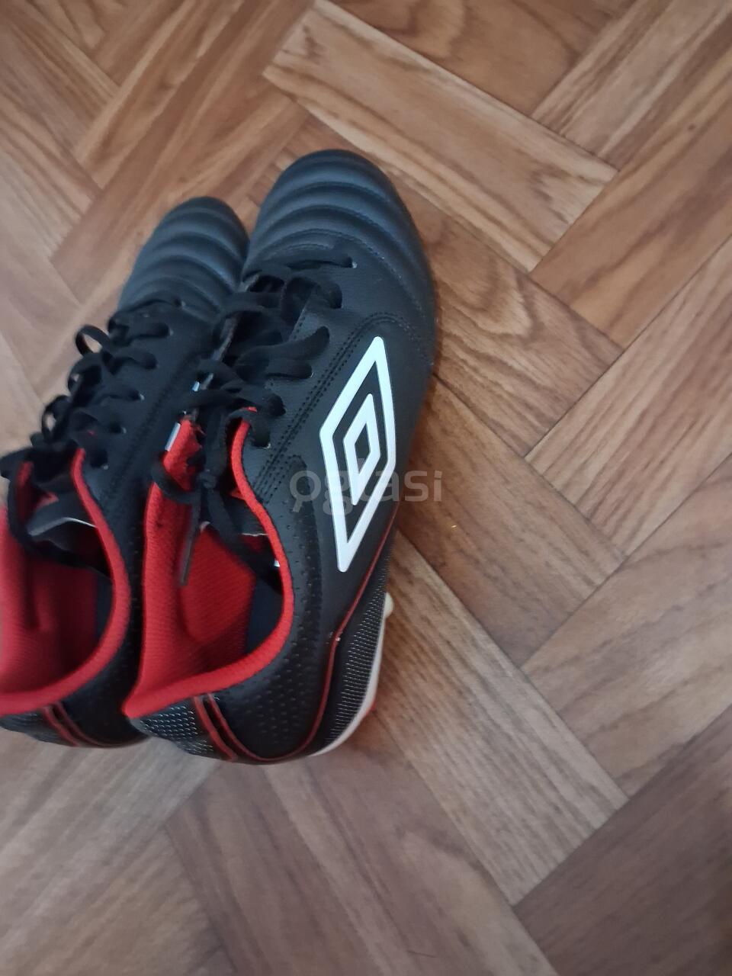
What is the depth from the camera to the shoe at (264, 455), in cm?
31.9
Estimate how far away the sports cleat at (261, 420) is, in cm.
31.9
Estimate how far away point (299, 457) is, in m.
0.27
